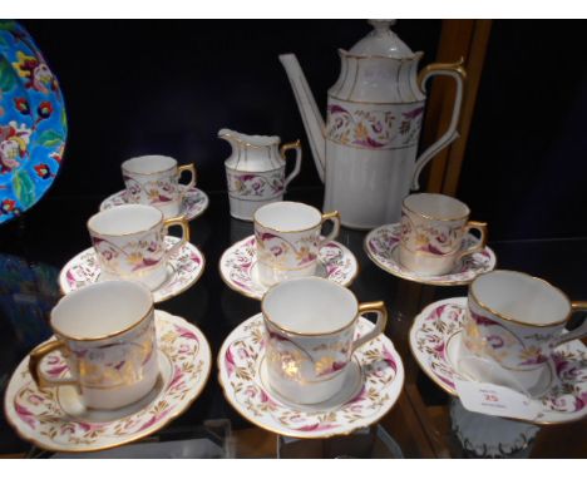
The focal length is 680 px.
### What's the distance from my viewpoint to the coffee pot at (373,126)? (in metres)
approximately 0.629 m

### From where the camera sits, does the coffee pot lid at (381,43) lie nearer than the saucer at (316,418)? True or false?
false

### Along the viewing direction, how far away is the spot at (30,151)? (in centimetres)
approximately 66.7 cm

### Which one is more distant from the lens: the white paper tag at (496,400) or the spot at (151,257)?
the spot at (151,257)

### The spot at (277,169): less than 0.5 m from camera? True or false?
false

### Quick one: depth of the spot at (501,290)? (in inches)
approximately 21.4 in

